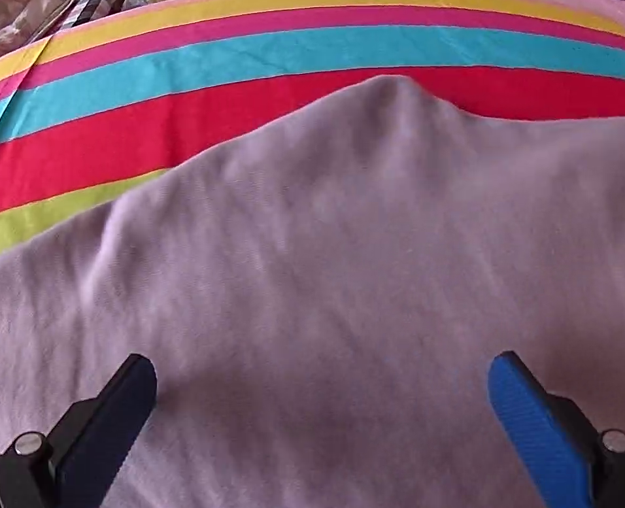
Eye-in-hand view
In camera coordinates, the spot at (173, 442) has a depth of 10.9 centimetres.
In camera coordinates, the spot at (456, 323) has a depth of 13.6 centimetres.
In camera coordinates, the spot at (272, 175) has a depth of 15.3 centimetres.
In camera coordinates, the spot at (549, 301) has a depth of 13.9 centimetres.
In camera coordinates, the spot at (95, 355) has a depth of 11.8 centimetres.
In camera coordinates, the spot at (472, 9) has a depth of 30.1 centimetres.
